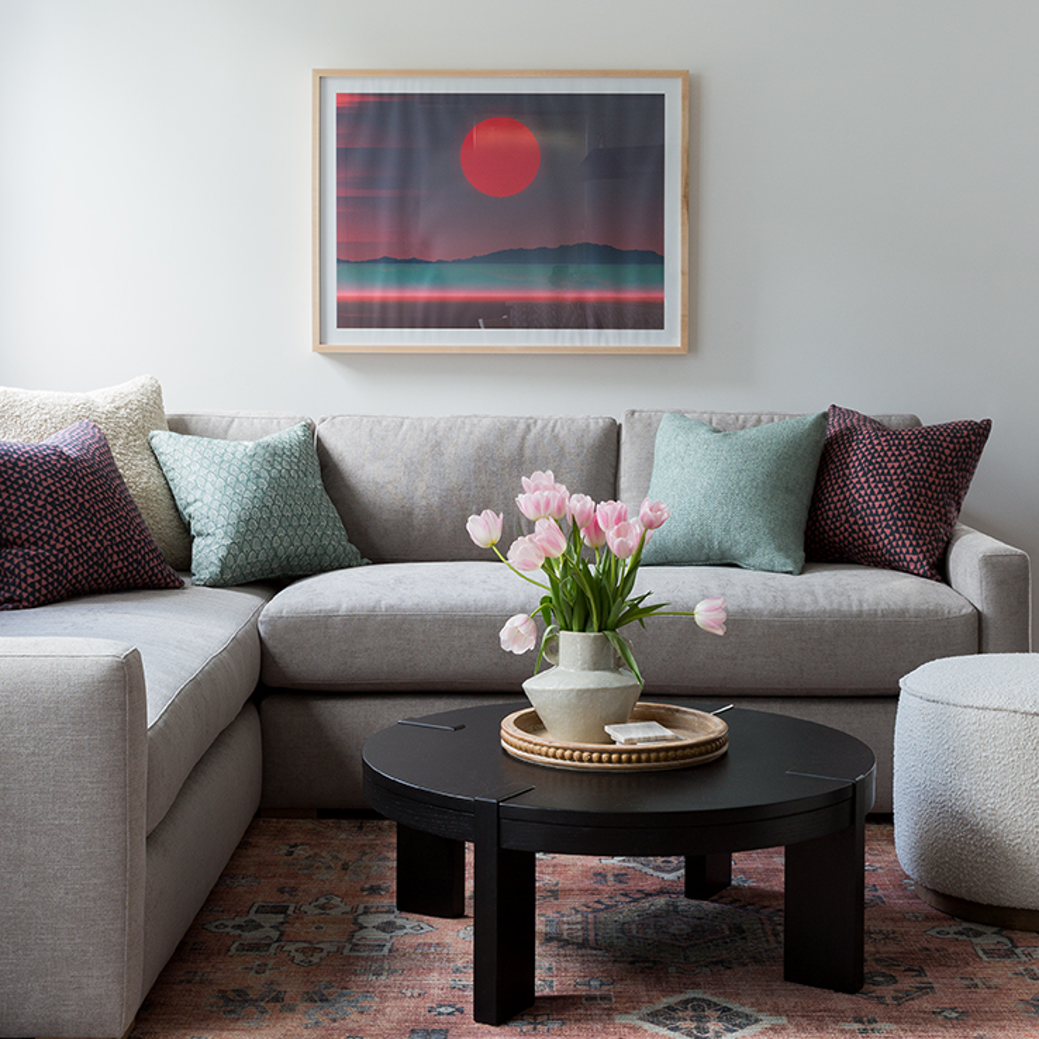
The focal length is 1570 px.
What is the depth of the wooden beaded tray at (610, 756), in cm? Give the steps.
Edges: (500, 741), (728, 733)
Real size ≈ 37.7 cm
Size in the image = sqrt((728 - 500)^2 + (741 - 733)^2) = 228 px
Distance from the camera = focal length * real size / size in the image = 1570 * 37.7 / 228 = 259.6 cm
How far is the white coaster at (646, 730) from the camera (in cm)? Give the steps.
Edges: (607, 735), (673, 730)
Real size ≈ 11.0 cm
Size in the image = sqrt((673 - 607)^2 + (735 - 730)^2) = 66 px
Distance from the camera = focal length * real size / size in the image = 1570 * 11.0 / 66 = 261.7 cm
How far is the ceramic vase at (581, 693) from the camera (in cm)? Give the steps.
Edges: (559, 632), (622, 722)
Real size ≈ 18.4 cm
Size in the image = sqrt((622 - 559)^2 + (722 - 632)^2) = 110 px
Distance from the camera = focal length * real size / size in the image = 1570 * 18.4 / 110 = 262.6 cm
